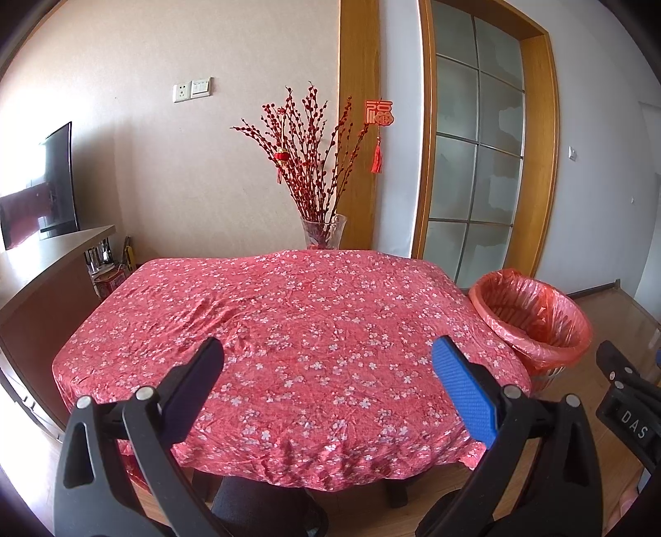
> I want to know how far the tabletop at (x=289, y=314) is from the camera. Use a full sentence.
Relative to the camera, the tabletop at (x=289, y=314) sits at a depth of 0.372 m.
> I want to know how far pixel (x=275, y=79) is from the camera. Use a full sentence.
Relative to the camera, pixel (x=275, y=79) sits at a depth of 0.770 m.
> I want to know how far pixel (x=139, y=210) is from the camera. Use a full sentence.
Relative to the camera, pixel (x=139, y=210) sits at a depth of 0.916 m.
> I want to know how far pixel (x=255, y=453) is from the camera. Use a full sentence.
Relative to the camera, pixel (x=255, y=453) sits at a depth of 0.205 m.
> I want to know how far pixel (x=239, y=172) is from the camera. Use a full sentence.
Relative to the camera, pixel (x=239, y=172) sits at a depth of 0.925 m.
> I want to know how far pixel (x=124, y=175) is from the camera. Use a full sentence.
Relative to the camera, pixel (x=124, y=175) sits at a depth of 0.830 m.
